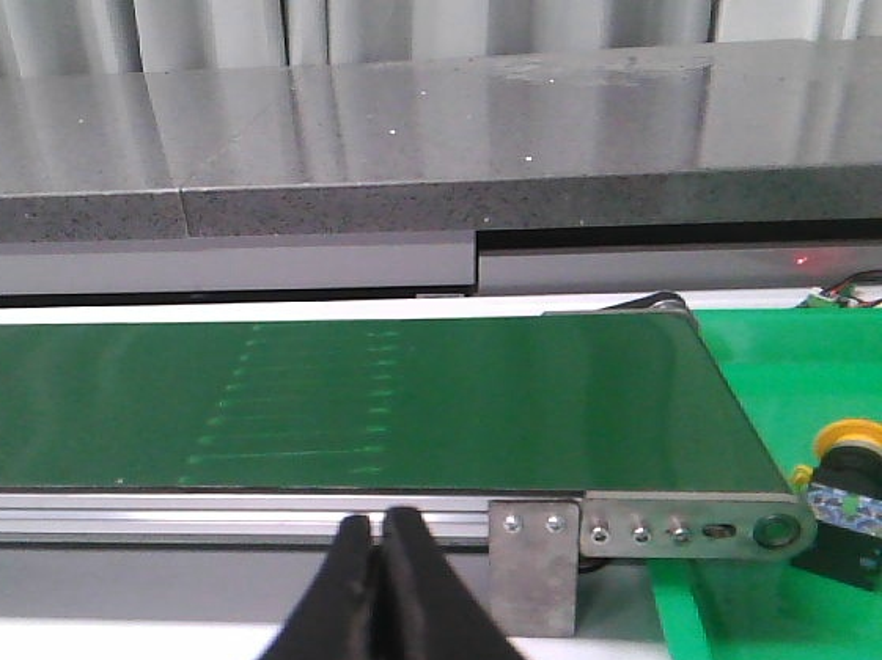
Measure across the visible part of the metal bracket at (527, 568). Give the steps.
Real size ~ 3.3 cm
Edges: (491, 568), (577, 568)
Size in pixels = 577 - 491 = 86 px
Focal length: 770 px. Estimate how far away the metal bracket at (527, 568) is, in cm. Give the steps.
Distance = focal length * real size / size in pixels = 770 * 3.3 / 86 = 29.5 cm
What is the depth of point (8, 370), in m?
0.404
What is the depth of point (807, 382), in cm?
46.0
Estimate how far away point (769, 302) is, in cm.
55.8
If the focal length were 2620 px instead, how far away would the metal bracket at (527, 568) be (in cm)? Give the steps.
Distance = focal length * real size / size in pixels = 2620 * 3.3 / 86 = 100.5 cm
